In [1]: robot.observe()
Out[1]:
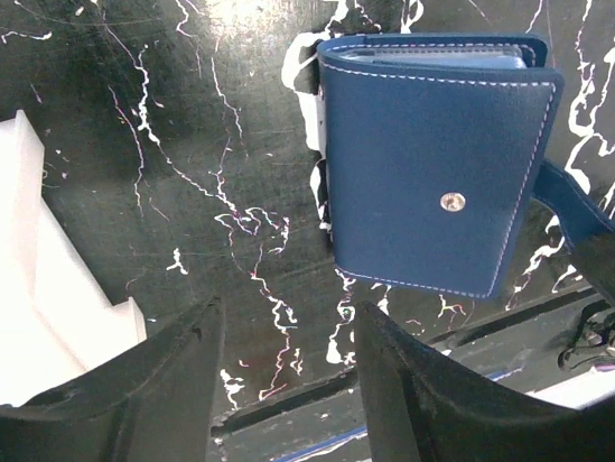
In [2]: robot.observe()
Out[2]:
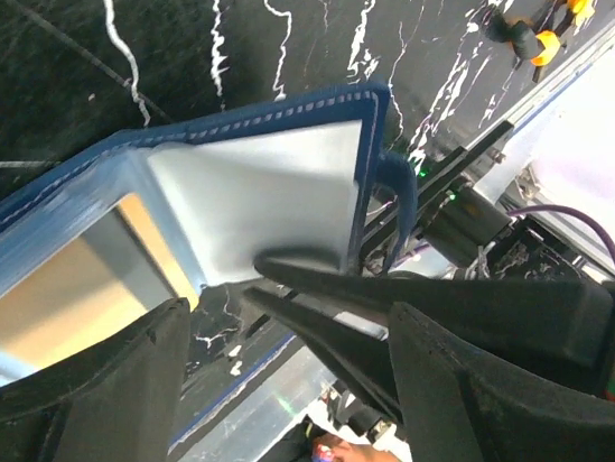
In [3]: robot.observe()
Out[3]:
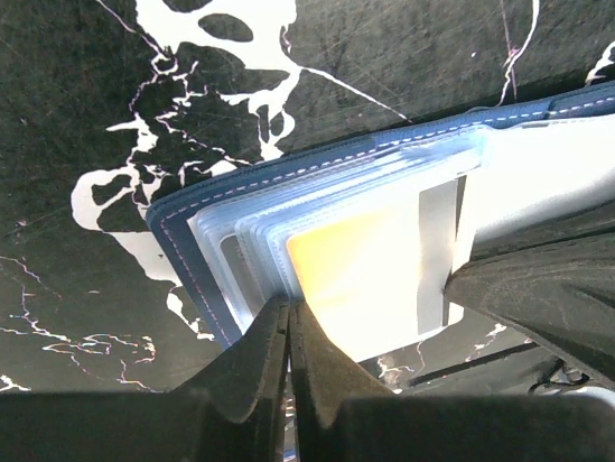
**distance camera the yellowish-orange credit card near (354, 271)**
The yellowish-orange credit card near (354, 271) sits 5.5 inches from the camera.

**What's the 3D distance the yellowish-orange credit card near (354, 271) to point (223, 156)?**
A straight line from the yellowish-orange credit card near (354, 271) to point (223, 156) would be 2.1 inches long.

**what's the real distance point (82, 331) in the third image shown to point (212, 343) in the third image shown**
Taking depth into account, point (82, 331) in the third image shown and point (212, 343) in the third image shown are 1.9 inches apart.

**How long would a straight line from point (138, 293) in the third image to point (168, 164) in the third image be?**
The vector from point (138, 293) in the third image to point (168, 164) in the third image has a length of 2.1 inches.

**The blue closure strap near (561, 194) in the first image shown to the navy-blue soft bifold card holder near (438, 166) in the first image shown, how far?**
A string stretched from the blue closure strap near (561, 194) in the first image shown to the navy-blue soft bifold card holder near (438, 166) in the first image shown would measure 1.7 inches.

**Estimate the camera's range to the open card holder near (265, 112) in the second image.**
Seen from the camera, the open card holder near (265, 112) in the second image lies at a depth of 5.2 inches.

